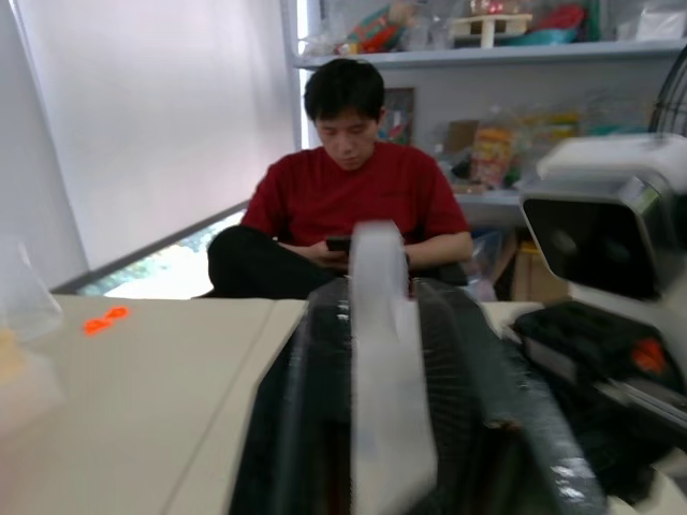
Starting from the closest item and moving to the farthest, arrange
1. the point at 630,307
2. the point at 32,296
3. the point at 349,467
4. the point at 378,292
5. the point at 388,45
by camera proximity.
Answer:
1. the point at 349,467
2. the point at 378,292
3. the point at 630,307
4. the point at 32,296
5. the point at 388,45

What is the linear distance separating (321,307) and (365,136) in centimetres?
99.3

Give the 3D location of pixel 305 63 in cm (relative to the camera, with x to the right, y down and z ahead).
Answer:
(-12.7, -66.7, 142.9)

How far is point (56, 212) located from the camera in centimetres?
82.7

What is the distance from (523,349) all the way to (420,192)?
94.5 centimetres

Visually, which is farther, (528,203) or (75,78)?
(75,78)

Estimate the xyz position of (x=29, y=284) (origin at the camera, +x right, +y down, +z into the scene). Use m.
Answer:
(-0.389, 0.031, 0.520)

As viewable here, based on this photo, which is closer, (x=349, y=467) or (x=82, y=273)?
(x=349, y=467)

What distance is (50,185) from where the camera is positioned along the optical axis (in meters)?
0.82

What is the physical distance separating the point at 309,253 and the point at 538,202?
814 millimetres

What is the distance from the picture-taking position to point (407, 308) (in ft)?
0.31

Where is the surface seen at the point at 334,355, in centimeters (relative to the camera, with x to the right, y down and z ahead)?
(-0.1, 1.5, 6.8)

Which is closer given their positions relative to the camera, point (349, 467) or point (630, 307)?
point (349, 467)

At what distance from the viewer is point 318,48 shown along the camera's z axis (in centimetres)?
141.5

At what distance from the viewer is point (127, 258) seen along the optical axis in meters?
1.01

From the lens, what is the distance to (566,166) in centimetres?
13.6

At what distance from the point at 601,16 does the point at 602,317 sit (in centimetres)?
157.0

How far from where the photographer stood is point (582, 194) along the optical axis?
0.12 meters

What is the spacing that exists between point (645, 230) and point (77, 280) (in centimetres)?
98.2

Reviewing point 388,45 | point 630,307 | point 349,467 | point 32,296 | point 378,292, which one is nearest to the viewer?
point 349,467

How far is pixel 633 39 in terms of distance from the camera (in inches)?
48.30

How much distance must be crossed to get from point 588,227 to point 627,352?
0.04 m

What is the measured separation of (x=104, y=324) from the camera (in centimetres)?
55.7
